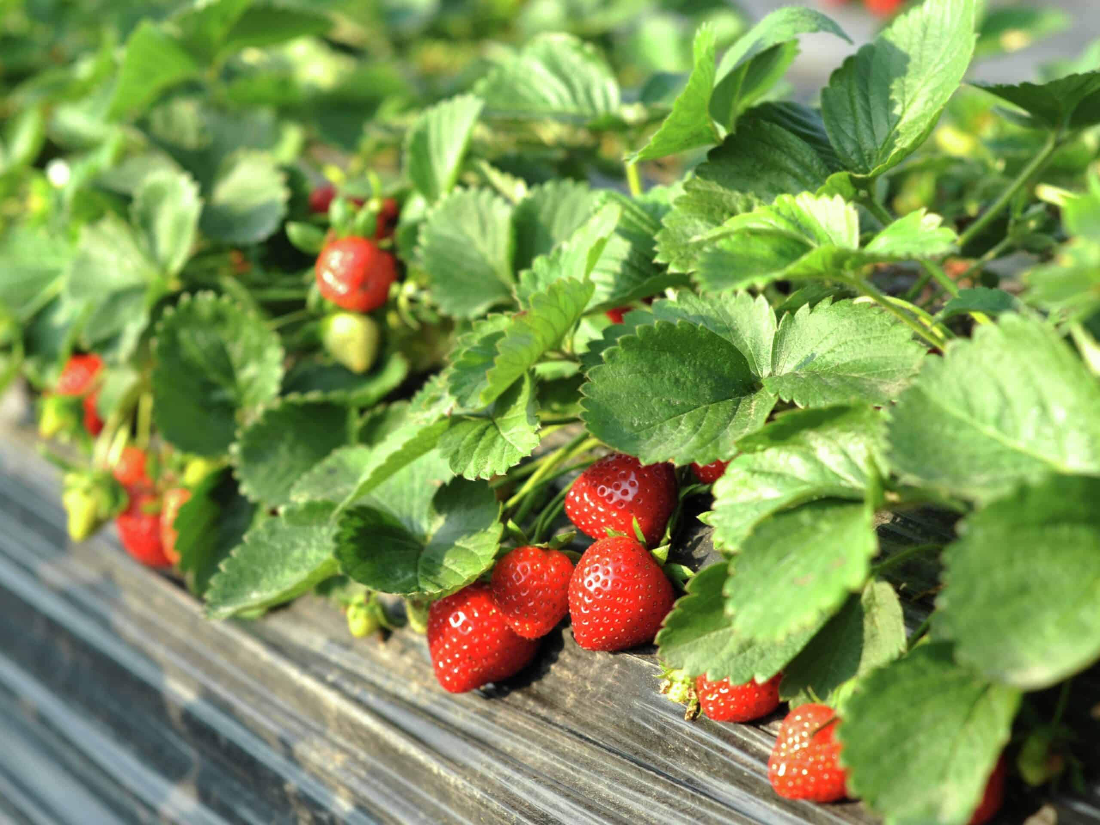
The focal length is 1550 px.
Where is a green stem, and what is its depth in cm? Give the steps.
Pixel: (1011, 190)
Endpoints: (959, 248), (1061, 134)
Apparent span = sqrt((1061 - 959)^2 + (248 - 134)^2) = 153 px
Actual span: about 5.2 cm
Depth = focal length * actual span / apparent span = 1550 * 5.2 / 153 = 52.7 cm
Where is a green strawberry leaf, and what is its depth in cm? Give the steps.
Pixel: (795, 468)
Endpoints: (703, 518), (881, 419)
Apparent span = sqrt((881 - 703)^2 + (518 - 419)^2) = 204 px
Actual span: about 5.7 cm
Depth = focal length * actual span / apparent span = 1550 * 5.7 / 204 = 43.3 cm
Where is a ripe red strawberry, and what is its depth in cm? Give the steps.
Pixel: (617, 595)
Endpoints: (607, 649), (628, 538)
Apparent span = sqrt((628 - 607)^2 + (649 - 538)^2) = 113 px
Actual span: about 3.5 cm
Depth = focal length * actual span / apparent span = 1550 * 3.5 / 113 = 48.0 cm
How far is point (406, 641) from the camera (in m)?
0.57
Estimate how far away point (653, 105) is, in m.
0.63
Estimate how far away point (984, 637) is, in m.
0.37
